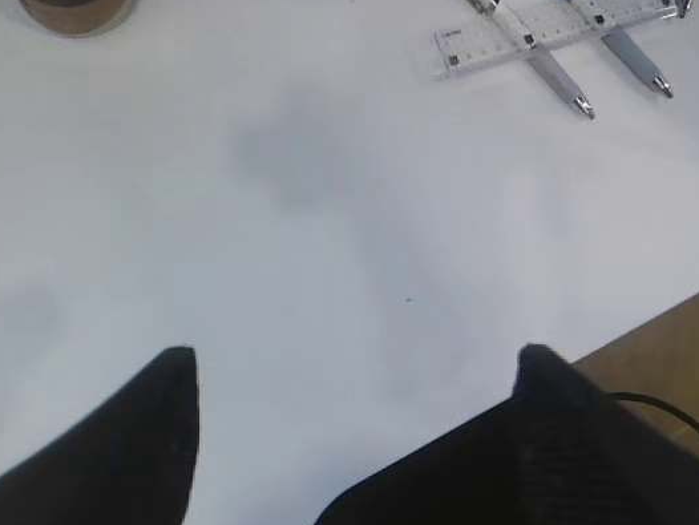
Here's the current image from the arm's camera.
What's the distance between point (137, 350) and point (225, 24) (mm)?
about 176 mm
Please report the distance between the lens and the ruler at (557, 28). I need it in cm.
about 38.6 cm
